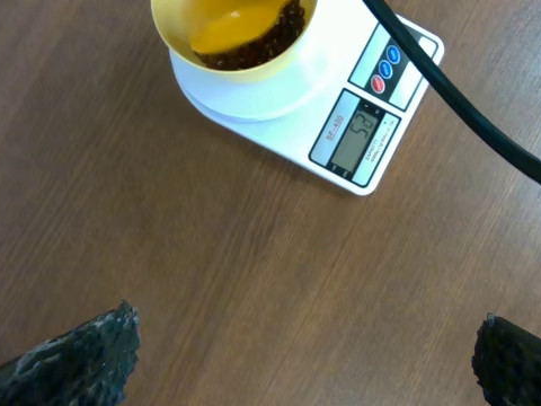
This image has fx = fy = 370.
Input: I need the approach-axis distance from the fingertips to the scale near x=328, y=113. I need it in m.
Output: Looks like 0.237 m.
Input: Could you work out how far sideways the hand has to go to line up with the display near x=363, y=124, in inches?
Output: Estimate: 1.7 in to the right.
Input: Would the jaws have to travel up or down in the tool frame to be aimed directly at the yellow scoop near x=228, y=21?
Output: Move up.
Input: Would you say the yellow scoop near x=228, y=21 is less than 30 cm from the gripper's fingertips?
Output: yes
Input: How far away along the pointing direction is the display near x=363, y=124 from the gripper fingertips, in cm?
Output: Roughly 23.4 cm ahead of the tips.
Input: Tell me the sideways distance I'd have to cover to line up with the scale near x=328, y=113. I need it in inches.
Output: Estimate: 0.5 in to the right.
